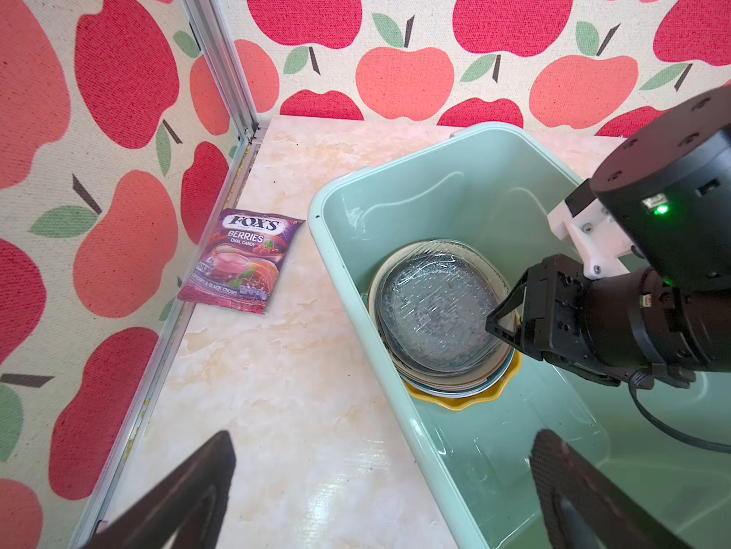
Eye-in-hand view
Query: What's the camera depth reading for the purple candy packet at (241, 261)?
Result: Approximately 44.8 centimeters
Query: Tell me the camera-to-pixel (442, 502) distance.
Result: Approximately 17.2 centimeters
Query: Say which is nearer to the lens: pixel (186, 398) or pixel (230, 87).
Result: Pixel (186, 398)
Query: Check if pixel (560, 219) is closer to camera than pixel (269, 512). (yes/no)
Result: Yes
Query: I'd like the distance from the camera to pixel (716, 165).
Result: Approximately 9.8 centimeters
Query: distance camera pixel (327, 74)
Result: Approximately 59.1 centimeters
